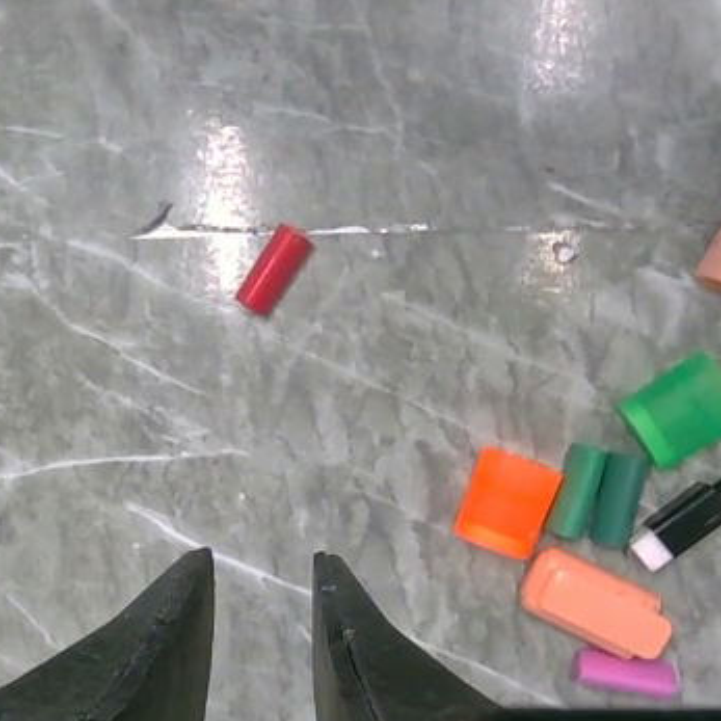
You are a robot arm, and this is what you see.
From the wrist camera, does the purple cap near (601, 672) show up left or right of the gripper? Right.
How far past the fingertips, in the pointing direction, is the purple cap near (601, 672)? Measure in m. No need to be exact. 0.04 meters.
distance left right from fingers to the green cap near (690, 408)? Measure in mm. Right 129 millimeters.
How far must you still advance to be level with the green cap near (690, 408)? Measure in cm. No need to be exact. 9 centimeters.
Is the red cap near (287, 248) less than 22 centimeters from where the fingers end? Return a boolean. True
